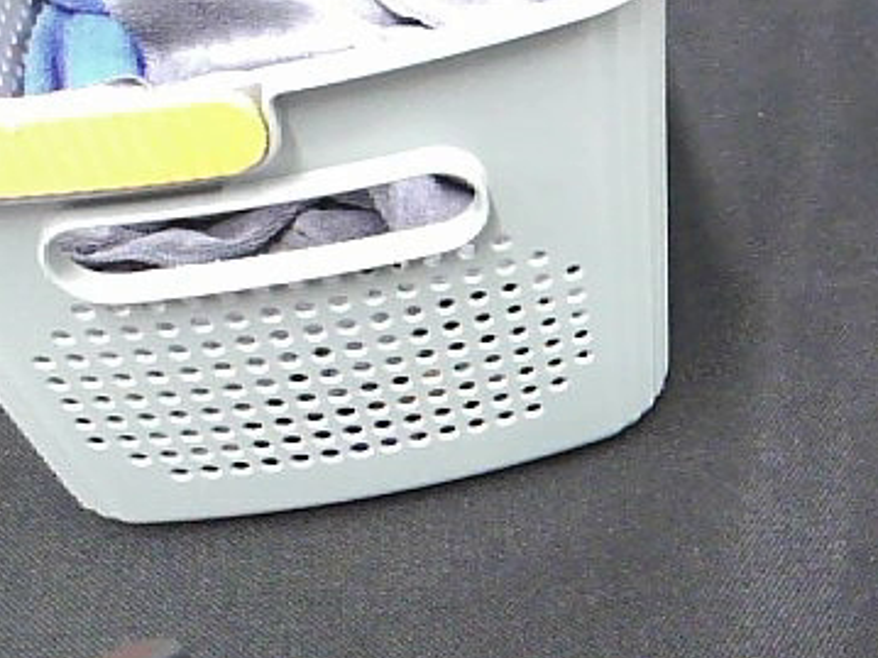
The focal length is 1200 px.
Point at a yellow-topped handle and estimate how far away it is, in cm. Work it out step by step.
Pixel: (59, 140)
Edge pixels: (52, 93), (59, 197)
Size in the image = √((59 - 52)² + (197 - 93)²) = 104 px
True size ≈ 2.6 cm
Depth = focal length · true size / size in the image = 1200 · 2.6 / 104 = 30.0 cm
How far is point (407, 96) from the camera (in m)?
0.313
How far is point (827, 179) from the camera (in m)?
0.548
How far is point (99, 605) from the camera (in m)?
0.430
